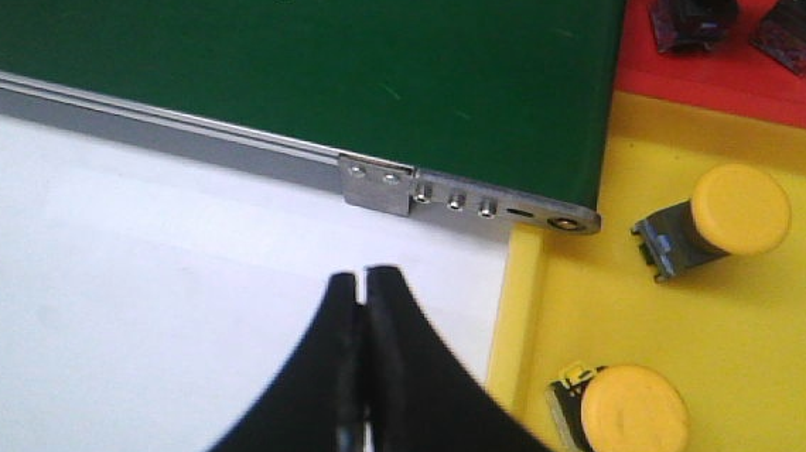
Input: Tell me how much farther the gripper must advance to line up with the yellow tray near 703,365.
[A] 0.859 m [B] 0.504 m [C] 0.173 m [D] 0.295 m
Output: C
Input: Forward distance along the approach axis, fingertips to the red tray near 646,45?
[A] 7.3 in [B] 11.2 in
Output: B
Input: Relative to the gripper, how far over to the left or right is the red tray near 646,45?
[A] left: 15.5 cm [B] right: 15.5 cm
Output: B
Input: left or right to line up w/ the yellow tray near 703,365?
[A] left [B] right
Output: B
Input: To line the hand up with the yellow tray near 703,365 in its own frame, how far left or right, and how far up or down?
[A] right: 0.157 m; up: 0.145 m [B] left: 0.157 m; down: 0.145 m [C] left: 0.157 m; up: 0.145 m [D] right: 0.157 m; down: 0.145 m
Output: D
